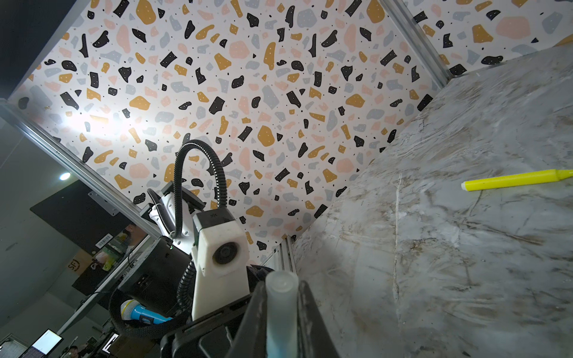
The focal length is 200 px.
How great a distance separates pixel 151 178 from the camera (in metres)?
0.682

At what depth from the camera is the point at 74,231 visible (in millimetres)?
687

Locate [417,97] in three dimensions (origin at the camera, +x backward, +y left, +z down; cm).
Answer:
(-68.5, -46.3, -25.5)

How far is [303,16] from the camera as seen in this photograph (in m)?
0.630

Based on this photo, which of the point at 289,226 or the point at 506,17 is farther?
the point at 289,226

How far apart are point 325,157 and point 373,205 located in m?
0.262

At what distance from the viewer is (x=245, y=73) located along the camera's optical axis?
65.3cm

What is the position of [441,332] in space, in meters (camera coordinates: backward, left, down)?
(-0.238, -0.190, 0.172)

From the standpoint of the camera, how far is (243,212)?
72.6 centimetres

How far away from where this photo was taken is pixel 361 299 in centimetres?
34.8

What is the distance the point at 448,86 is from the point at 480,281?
1.894 feet

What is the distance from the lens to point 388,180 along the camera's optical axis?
20.32 inches

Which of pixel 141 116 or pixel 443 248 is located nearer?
pixel 443 248

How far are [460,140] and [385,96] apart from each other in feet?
1.050

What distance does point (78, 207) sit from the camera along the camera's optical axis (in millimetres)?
709

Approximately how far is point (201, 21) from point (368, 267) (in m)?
0.778

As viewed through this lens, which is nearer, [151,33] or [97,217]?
[151,33]

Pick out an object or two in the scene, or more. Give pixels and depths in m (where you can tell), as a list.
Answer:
- clear pen cap (281, 312)
- lone yellow pen (515, 180): 0.279 m
